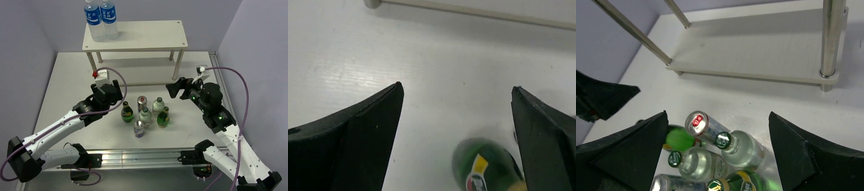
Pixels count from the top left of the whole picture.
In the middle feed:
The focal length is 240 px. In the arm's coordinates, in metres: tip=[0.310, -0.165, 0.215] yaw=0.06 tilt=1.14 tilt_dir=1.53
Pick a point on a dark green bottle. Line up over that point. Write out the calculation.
Dark green bottle: at (485, 173)
Where the gripper would land: (429, 109)
Offset right in the image ≈ 0.043 m
Offset up in the image ≈ -0.064 m
Image right, in the arm's axes = (cos(yaw), sin(yaw)) = (cos(0.06), sin(0.06)) = (0.998, 0.060)
Image up, in the arm's axes = (-sin(yaw), cos(yaw)) = (-0.060, 0.998)
Move = offset right × image right + offset up × image up = 0.043 × (0.998, 0.060) + (-0.064) × (-0.060, 0.998) = (0.047, -0.061) m
Goal = tip + move = (0.310, -0.165) + (0.047, -0.061) = (0.357, -0.226) m
Length of the move = √(0.047² + (-0.061)²) = 0.077 m
Already lined up (within 0.02 m)? 0.077 ≥ 0.02, so no
